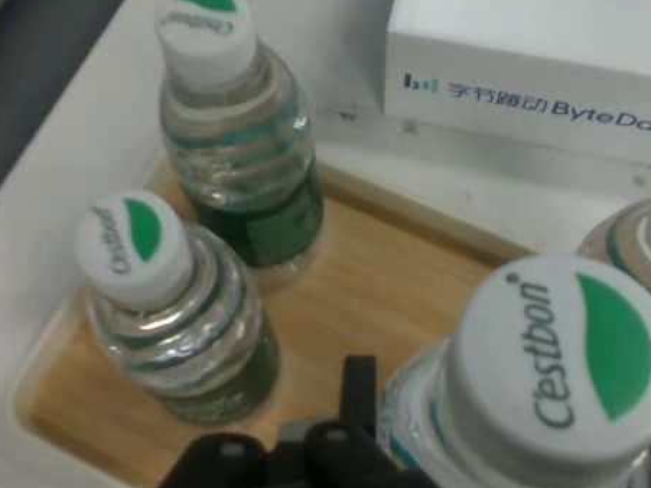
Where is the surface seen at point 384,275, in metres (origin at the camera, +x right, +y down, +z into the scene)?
(0.030, 0.016, 0.446)

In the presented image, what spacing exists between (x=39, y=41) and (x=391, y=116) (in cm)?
36.4

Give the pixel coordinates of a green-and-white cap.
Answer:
[563, 358]

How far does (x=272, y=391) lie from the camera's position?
398mm

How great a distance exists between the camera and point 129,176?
480 mm

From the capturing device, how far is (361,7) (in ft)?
1.69

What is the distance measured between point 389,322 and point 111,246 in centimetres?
20.8

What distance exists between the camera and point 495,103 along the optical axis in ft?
1.47

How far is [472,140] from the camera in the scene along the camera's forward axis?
477mm

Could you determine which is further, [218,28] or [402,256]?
[402,256]

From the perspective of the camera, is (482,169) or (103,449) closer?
(103,449)

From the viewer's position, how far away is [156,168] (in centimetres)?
47.2

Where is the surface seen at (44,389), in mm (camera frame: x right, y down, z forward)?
(-138, 71, 433)

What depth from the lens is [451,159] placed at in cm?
47.3

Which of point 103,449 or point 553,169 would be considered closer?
point 103,449

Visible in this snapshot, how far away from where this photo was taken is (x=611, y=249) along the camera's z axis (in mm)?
287

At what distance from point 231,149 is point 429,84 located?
16.0 centimetres

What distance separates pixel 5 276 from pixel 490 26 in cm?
30.1
